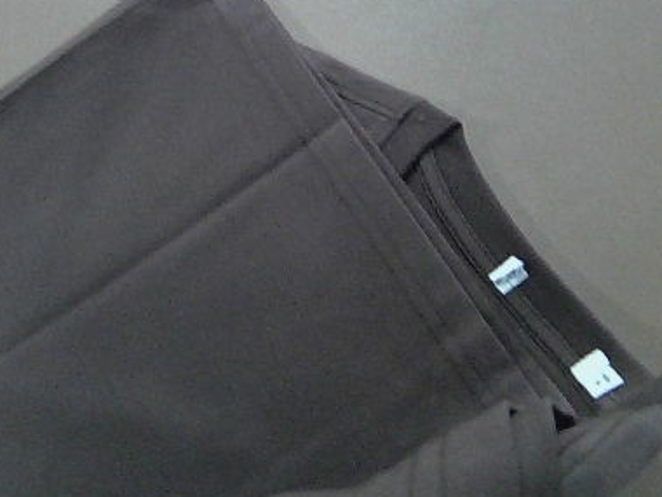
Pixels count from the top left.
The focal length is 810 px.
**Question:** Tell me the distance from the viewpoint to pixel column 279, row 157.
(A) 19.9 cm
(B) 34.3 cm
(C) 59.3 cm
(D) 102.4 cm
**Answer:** (B) 34.3 cm

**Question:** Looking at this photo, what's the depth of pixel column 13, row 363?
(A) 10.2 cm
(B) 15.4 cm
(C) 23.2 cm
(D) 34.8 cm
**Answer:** (D) 34.8 cm

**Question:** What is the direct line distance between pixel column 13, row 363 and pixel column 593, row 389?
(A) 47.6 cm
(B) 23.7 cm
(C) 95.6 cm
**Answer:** (B) 23.7 cm

